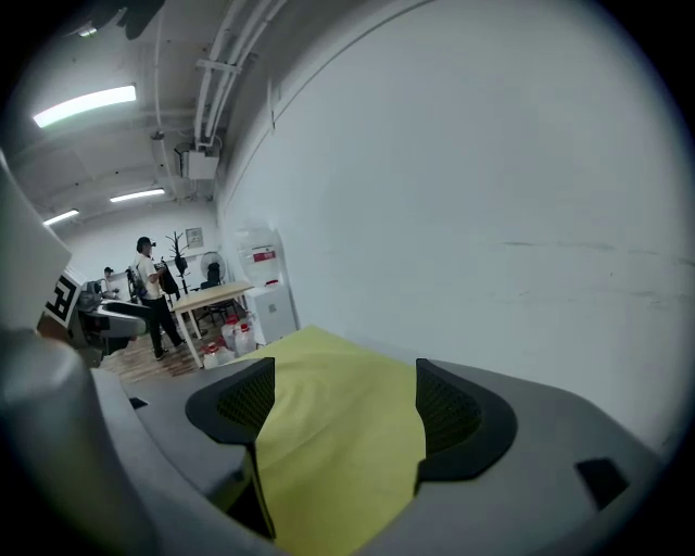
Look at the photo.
What distance is point (254, 151) from the camera at? -> 123.5 cm
What distance is point (344, 138) from the camera at? -> 58.0 cm
What distance is point (278, 216) from the camera at? -> 110.4 cm
What distance is point (218, 281) from the camera at? -> 282.1 cm
What distance is point (450, 331) from the camera at? -> 47.8 cm
What distance is point (314, 151) from the camera at? -> 71.6 cm
distance from camera to point (281, 415)? -> 27.8 cm
What's the distance between point (278, 216) and point (344, 138)? -> 73.2 cm
